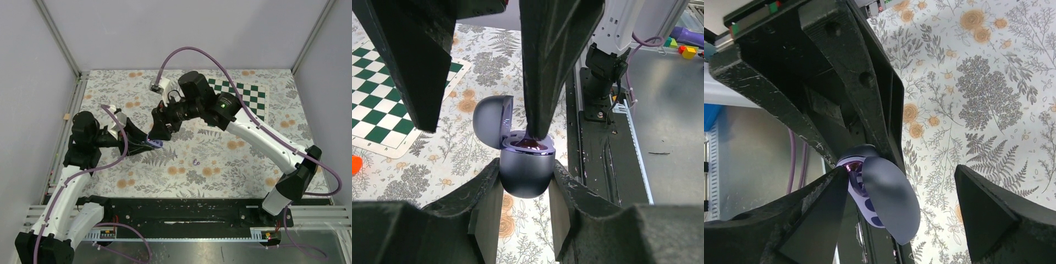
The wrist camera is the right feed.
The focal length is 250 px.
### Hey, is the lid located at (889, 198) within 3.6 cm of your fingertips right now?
yes

